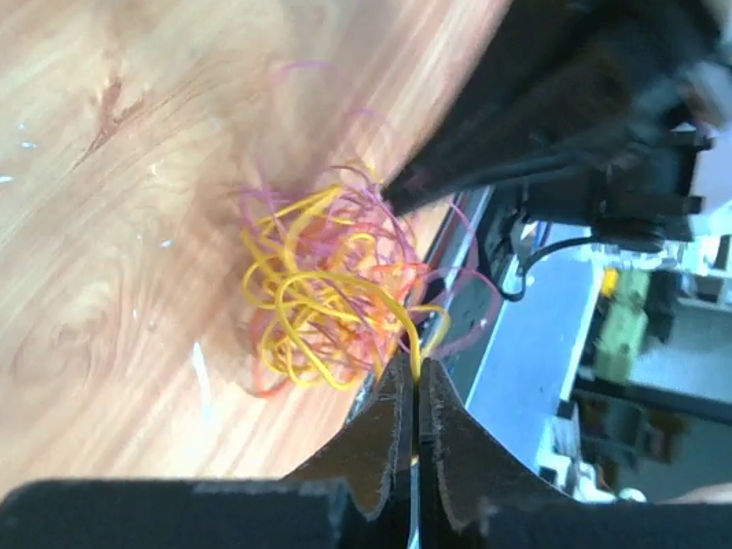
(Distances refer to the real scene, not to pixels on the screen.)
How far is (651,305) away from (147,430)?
4425 mm

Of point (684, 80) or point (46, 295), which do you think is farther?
point (46, 295)

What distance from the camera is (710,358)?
3.735m

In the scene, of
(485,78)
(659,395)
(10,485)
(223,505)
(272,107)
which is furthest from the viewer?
(659,395)

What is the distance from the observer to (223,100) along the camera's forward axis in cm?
21.6

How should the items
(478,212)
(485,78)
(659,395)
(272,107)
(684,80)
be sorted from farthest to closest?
(659,395) → (478,212) → (272,107) → (485,78) → (684,80)

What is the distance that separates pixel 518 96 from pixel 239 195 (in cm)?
10.8

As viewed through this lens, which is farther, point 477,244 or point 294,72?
point 477,244

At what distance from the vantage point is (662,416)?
3727 mm

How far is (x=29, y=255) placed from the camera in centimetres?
16.6

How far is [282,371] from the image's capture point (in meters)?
0.264

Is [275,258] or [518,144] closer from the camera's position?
[518,144]

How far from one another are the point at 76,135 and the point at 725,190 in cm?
40.1

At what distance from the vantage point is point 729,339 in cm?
372.3

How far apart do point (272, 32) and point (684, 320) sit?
4.342 m

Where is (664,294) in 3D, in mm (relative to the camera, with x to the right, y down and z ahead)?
(2137, 141, 4065)

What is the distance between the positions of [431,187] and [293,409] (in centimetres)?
12.7

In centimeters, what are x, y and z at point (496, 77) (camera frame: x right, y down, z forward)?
(4.2, -6.3, 18.9)

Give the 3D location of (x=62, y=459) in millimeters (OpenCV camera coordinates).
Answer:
(-90, 55, 182)

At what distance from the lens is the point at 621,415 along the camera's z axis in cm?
386.5

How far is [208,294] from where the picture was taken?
224mm

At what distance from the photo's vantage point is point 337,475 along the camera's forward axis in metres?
0.077

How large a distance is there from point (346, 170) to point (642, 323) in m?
4.278
